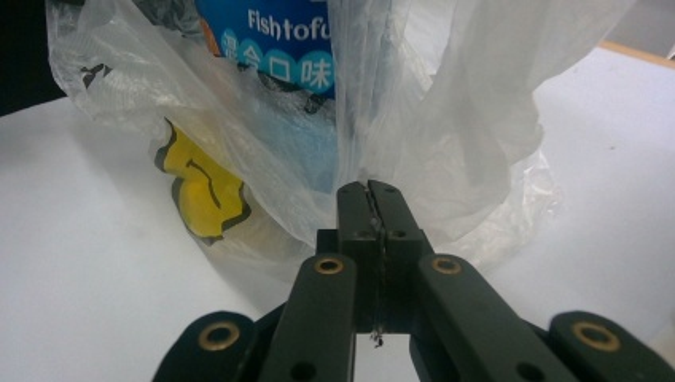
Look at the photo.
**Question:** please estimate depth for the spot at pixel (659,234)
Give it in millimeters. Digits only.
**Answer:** 187

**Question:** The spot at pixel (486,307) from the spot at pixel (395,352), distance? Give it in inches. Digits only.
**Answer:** 4.4

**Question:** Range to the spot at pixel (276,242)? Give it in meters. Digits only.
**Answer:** 0.193

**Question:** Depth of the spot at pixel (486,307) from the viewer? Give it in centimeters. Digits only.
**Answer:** 5.8

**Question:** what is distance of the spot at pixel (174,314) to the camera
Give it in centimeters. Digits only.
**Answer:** 17.6

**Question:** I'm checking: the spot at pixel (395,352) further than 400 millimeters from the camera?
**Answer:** No.

